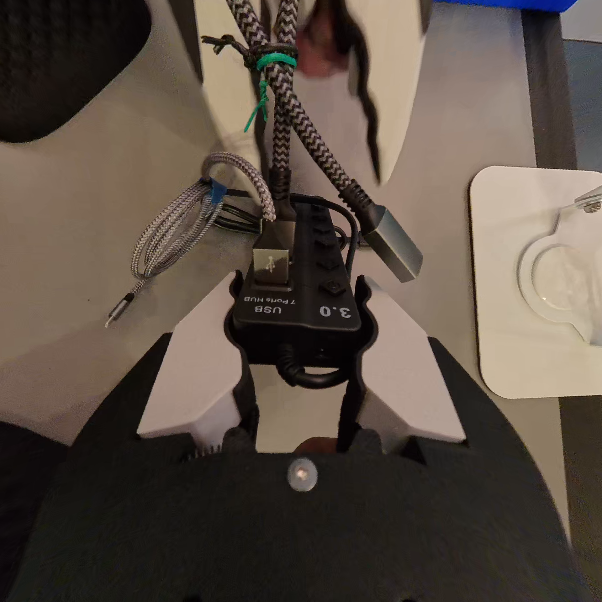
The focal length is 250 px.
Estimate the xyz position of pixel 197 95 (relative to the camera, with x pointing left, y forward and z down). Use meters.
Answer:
(0.096, 0.234, -0.191)

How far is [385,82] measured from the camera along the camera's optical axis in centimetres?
10.9

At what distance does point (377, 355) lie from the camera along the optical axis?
0.082 meters

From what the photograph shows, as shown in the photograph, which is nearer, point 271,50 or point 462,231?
point 271,50

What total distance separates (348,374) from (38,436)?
0.851 ft

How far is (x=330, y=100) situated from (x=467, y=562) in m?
0.314

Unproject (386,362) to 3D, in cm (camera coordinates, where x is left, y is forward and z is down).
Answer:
(-2.7, 8.0, 2.0)

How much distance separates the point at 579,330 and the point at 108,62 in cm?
49.6

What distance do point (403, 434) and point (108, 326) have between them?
0.240m

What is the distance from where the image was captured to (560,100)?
271 millimetres

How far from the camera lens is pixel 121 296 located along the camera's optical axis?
21.5cm

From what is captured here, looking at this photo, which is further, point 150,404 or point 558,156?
point 558,156

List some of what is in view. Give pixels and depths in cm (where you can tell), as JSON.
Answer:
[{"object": "green twist tie", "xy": [274, 58]}, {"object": "loose grey connector", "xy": [391, 247], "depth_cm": 9.9}, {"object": "grey table", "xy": [81, 247], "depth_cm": 21.5}, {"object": "light braided coil", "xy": [169, 234], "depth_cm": 14.6}]

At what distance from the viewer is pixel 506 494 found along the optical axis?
51 millimetres

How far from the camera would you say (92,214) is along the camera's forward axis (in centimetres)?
21.8

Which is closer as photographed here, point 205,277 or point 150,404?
point 150,404

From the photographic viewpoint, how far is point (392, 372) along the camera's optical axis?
0.251 feet

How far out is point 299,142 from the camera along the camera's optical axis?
0.786 feet
